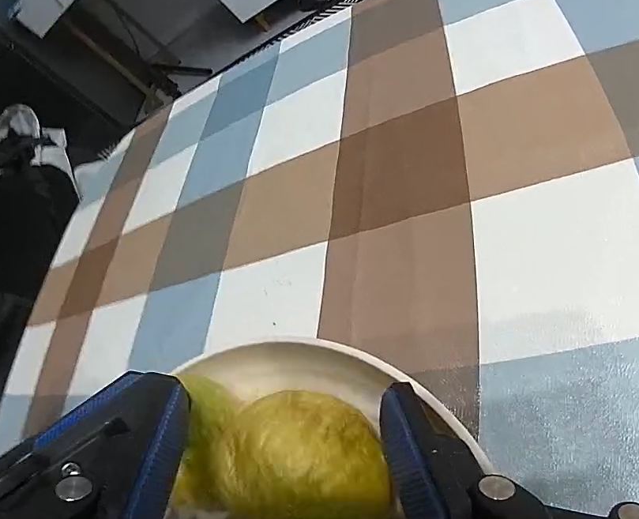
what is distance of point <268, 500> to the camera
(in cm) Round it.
I'd say 11 cm.

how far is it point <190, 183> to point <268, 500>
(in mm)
Approximately 253 mm.

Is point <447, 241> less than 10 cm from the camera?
no

